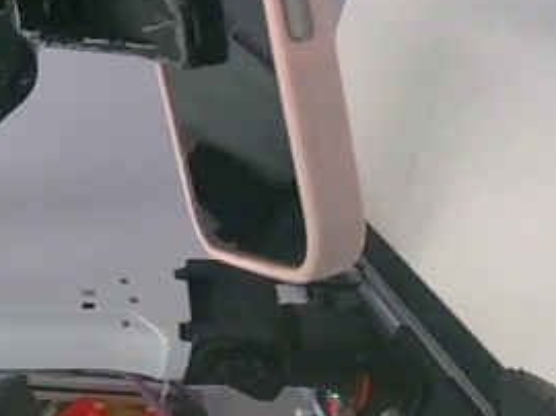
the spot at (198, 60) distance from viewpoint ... 17.9 cm
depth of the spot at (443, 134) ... 56.2 cm
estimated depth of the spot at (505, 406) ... 13.9 cm
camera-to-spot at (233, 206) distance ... 17.8 cm
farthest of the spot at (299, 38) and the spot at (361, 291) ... the spot at (361, 291)
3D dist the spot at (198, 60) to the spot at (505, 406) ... 9.7 cm
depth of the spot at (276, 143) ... 15.1 cm
